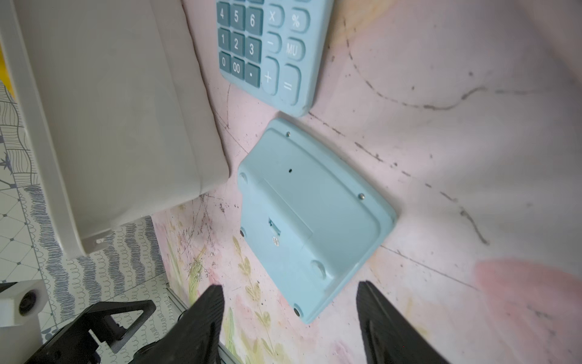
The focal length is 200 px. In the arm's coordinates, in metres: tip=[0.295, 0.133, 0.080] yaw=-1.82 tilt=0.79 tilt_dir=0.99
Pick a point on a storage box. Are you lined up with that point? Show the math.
Storage box: at (120, 110)
Where the gripper would land, going straight down: (338, 253)
Offset right in the picture ~ -0.165 m
Offset up in the picture ~ 0.083 m
Picture right, in the arm's axes = (cos(yaw), sin(yaw)) = (cos(-1.82), sin(-1.82)) = (-0.247, -0.969)
Picture up, in the arm's axes = (-sin(yaw), cos(yaw)) = (0.969, -0.247)
Move = offset right * picture right + offset up * picture up = -0.165 * (-0.247, -0.969) + 0.083 * (0.969, -0.247) = (0.121, 0.139) m
Goal = tip + move = (0.295, 0.133) + (0.121, 0.139) = (0.416, 0.272) m
Distance to move = sqrt(0.121**2 + 0.139**2) = 0.184 m
Lined up (within 0.02 m)? 0.184 >= 0.02, so no
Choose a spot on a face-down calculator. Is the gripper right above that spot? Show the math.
Face-down calculator: at (311, 217)
Where the gripper would land, going straight down: (338, 253)
Offset right in the picture ~ -0.023 m
Offset up in the picture ~ 0.015 m
Picture right, in the arm's axes = (cos(yaw), sin(yaw)) = (cos(-1.82), sin(-1.82)) = (-0.247, -0.969)
Picture up, in the arm's axes = (-sin(yaw), cos(yaw)) = (0.969, -0.247)
Move = offset right * picture right + offset up * picture up = -0.023 * (-0.247, -0.969) + 0.015 * (0.969, -0.247) = (0.020, 0.019) m
Goal = tip + move = (0.295, 0.133) + (0.020, 0.019) = (0.315, 0.152) m
Distance to move = sqrt(0.020**2 + 0.019**2) = 0.028 m
Lined up (within 0.02 m)? 0.028 >= 0.02, so no
